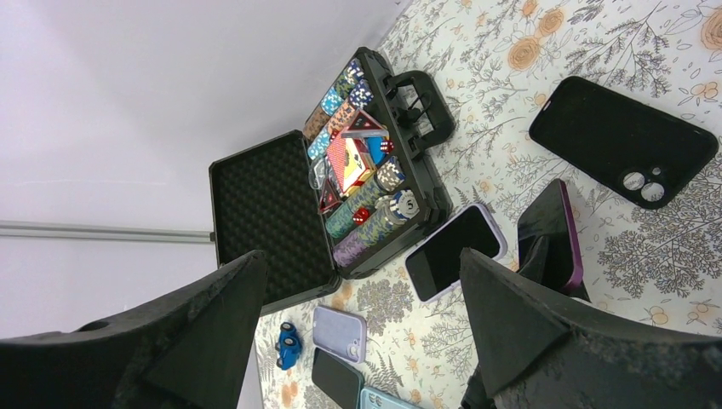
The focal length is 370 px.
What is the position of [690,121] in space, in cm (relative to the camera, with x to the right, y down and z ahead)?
(27.7, -7.4, 30.9)

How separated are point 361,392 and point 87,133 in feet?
2.22

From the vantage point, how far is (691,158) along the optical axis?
304 mm

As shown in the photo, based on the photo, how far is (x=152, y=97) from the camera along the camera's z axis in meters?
0.65

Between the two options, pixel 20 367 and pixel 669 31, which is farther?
pixel 669 31

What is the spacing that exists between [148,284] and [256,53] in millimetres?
677

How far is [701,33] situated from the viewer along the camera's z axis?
310 millimetres

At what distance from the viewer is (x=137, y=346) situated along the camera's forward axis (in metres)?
0.07

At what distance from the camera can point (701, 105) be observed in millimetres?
305

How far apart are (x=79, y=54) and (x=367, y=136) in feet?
1.49

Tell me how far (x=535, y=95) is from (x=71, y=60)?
66.3cm

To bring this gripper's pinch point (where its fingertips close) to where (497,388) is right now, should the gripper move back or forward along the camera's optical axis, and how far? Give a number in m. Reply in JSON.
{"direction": "back", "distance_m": 0.044}

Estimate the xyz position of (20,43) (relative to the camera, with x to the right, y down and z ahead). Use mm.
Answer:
(-487, -233, 518)

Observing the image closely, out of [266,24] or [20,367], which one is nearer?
[20,367]

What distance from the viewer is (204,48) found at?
1.953ft

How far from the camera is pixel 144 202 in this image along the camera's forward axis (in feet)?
2.94

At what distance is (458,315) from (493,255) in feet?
0.32

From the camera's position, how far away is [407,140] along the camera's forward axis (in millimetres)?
505

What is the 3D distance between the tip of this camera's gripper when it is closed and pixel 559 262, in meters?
0.21

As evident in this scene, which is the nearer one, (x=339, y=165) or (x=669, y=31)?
(x=669, y=31)

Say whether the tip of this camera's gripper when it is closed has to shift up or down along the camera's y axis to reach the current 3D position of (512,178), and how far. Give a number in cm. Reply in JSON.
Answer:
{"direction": "up", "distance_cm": 5.4}

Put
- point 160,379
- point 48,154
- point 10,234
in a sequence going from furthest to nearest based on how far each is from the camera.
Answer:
point 10,234 → point 48,154 → point 160,379

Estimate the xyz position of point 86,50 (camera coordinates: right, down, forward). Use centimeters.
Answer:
(-41.9, -23.8, 54.8)

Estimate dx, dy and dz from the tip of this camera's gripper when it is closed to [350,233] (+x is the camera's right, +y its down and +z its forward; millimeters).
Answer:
(-21, 18, 408)

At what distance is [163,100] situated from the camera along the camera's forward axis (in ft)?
2.17

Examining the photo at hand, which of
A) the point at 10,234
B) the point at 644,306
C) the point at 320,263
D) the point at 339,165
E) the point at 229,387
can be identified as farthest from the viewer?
the point at 10,234

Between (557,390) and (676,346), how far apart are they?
0.111ft
